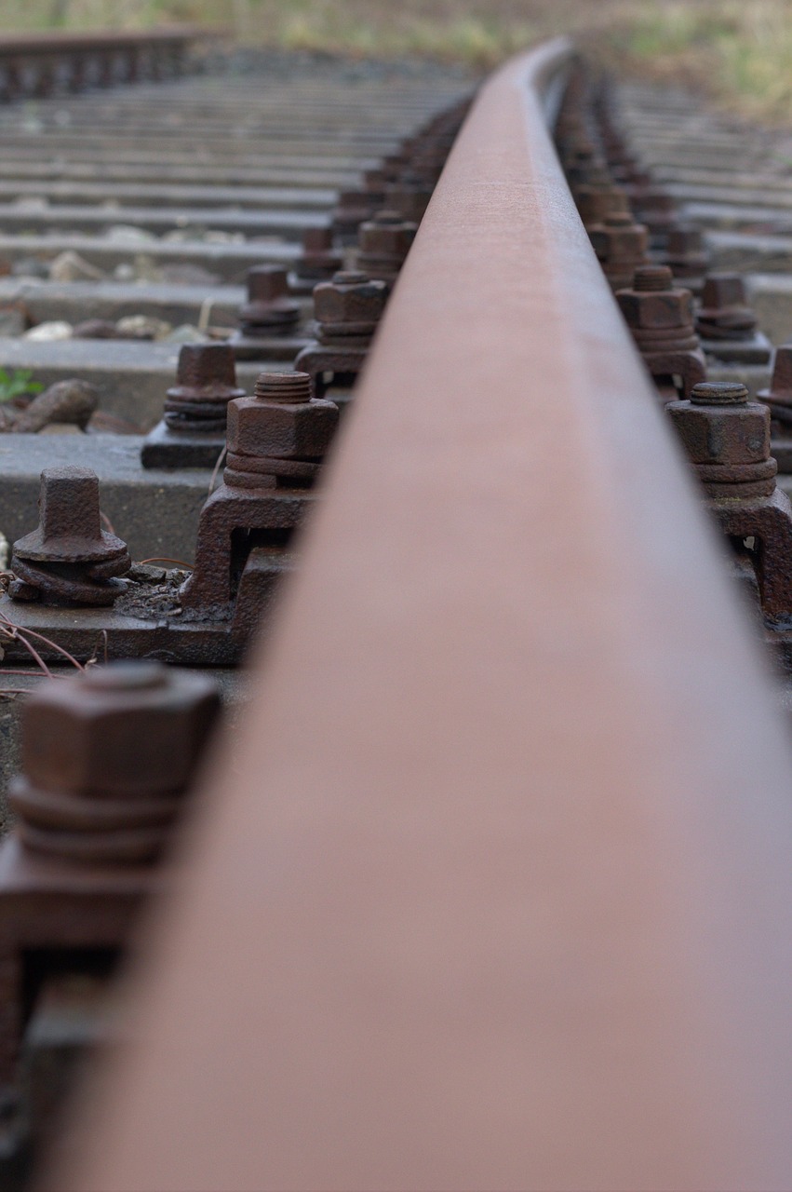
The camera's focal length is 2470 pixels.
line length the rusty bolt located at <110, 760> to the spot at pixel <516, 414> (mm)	115
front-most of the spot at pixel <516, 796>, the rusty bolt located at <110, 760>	spot at pixel <516, 796>
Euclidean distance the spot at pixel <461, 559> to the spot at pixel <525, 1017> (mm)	107
